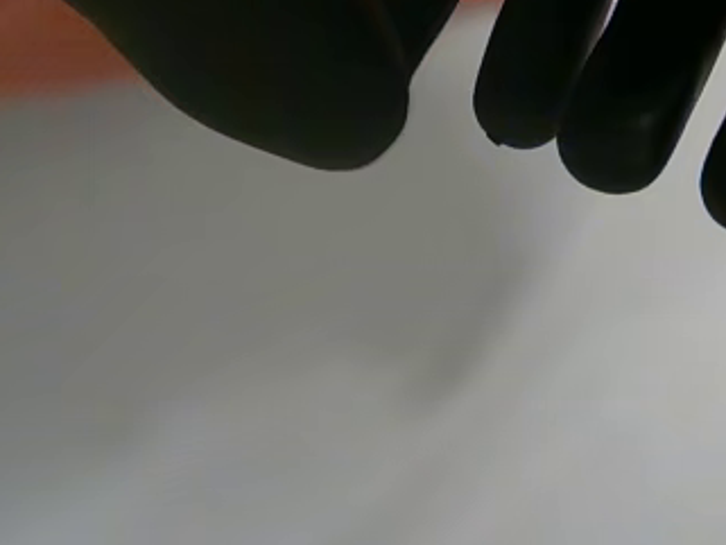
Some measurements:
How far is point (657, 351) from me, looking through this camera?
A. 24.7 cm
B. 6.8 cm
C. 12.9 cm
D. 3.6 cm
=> A.
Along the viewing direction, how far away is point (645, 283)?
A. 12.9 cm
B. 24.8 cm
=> B.
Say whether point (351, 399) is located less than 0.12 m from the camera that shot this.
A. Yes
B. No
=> B.
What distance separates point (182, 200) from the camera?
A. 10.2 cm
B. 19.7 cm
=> B.
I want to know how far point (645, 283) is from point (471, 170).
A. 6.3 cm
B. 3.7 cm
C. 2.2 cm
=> A.
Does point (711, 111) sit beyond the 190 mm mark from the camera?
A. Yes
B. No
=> A.
